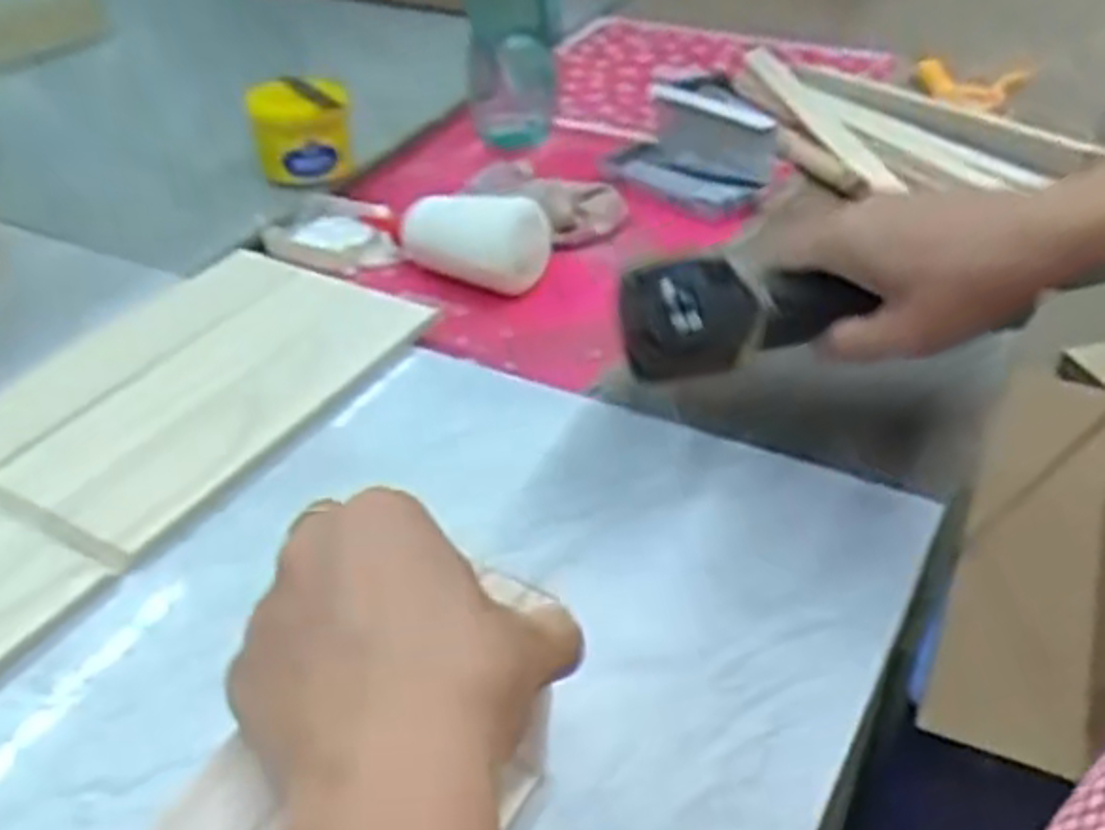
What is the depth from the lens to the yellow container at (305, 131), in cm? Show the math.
Opposite edges: (296, 76), (296, 187)
True span across the line of sight ≈ 8.8 cm
Span in the image = 187 - 76 = 111 px
Focal length ≈ 1090 px
Depth = focal length * true span / span in the image = 1090 * 8.8 / 111 = 86.4 cm
